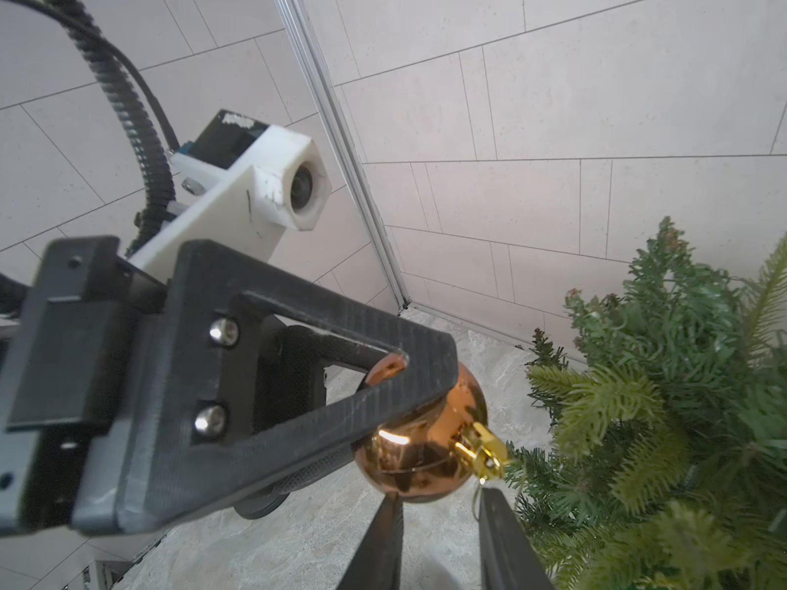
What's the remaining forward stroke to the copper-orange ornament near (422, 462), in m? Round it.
Counting only the direction the gripper points, the copper-orange ornament near (422, 462) is ahead of the jaw tips by 0.01 metres.
